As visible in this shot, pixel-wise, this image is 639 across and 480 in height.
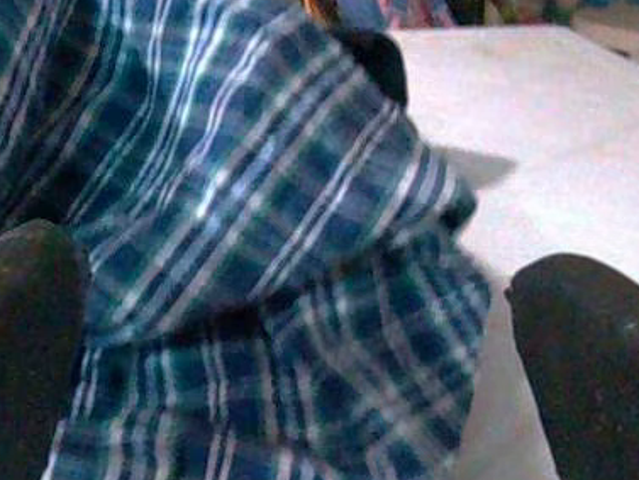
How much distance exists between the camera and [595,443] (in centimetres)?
8.5

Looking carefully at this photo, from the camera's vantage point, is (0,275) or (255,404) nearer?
(0,275)

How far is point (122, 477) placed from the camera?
0.491 ft

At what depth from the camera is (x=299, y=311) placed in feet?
0.621

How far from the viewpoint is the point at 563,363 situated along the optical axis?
9.3cm

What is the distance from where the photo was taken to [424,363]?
0.660 feet

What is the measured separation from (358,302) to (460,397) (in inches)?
1.51

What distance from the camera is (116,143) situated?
19.3 centimetres

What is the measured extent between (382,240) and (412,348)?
3.3 cm

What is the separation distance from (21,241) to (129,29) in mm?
128

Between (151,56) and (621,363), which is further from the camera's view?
(151,56)

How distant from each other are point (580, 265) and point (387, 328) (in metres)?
0.108

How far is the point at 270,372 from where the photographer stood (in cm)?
18.7

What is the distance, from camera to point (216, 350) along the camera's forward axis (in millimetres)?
181

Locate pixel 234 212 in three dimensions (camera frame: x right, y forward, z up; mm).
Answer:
(-22, 179, 7)

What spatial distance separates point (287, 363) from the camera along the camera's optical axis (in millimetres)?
190

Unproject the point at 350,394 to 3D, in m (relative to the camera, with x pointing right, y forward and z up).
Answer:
(0.008, 0.190, -0.042)

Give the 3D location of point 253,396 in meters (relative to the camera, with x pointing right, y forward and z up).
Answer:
(-0.018, 0.181, -0.041)

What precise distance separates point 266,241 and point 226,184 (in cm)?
1.9

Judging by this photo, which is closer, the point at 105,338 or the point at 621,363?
the point at 621,363

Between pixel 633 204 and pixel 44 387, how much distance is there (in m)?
0.329
